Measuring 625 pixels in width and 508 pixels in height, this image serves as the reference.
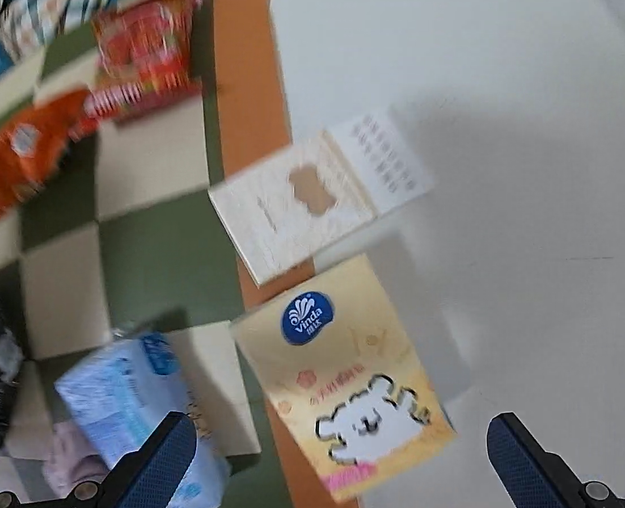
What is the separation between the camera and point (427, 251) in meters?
0.198

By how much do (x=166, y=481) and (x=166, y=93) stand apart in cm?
20.3

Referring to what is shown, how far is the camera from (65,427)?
0.162m

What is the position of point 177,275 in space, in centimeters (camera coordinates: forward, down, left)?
(20.1, 1.1, 8.2)

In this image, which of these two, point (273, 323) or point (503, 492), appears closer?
point (273, 323)

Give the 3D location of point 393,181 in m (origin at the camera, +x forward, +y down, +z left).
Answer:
(0.201, -0.044, -0.047)

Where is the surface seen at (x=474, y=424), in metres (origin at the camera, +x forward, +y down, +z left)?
(0.187, 0.107, -0.104)

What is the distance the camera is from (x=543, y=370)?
189 mm

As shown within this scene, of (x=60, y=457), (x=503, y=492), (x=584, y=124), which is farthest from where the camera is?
(x=584, y=124)

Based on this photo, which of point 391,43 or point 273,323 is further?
point 391,43

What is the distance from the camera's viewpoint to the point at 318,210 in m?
0.198

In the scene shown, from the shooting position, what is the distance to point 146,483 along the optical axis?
0.069 m

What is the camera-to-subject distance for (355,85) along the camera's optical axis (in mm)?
208

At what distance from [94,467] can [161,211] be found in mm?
168

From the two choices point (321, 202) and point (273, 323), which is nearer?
point (273, 323)

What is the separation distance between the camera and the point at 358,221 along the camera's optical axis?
0.653 ft

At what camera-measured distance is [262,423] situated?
19.2 centimetres

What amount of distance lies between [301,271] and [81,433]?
0.564 ft

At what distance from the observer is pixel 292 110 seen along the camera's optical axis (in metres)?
0.208

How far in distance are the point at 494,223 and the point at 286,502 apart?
8.91 inches

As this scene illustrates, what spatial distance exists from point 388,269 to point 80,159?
232mm

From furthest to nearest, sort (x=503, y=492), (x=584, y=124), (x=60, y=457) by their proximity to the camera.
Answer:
(x=584, y=124) > (x=503, y=492) > (x=60, y=457)

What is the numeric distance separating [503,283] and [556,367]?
0.247 ft
